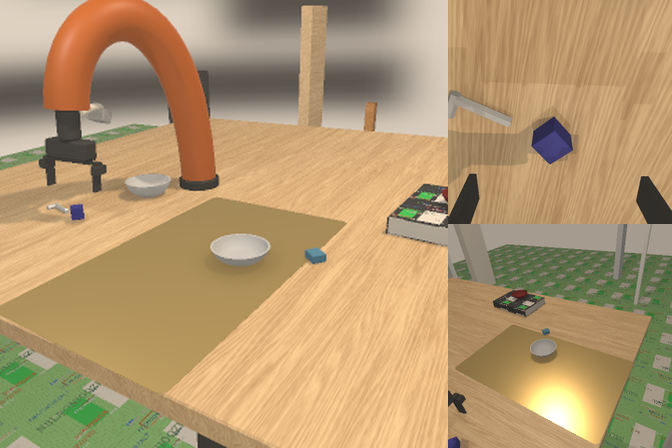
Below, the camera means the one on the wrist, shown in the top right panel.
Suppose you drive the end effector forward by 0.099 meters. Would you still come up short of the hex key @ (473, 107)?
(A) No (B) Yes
A
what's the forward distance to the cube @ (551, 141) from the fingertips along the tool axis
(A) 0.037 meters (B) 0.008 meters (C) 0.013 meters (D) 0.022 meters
A
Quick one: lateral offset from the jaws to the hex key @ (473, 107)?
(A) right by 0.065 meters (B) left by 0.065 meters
B
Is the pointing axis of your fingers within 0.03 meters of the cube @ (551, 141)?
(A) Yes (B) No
A
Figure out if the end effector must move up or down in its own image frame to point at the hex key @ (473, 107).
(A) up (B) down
A
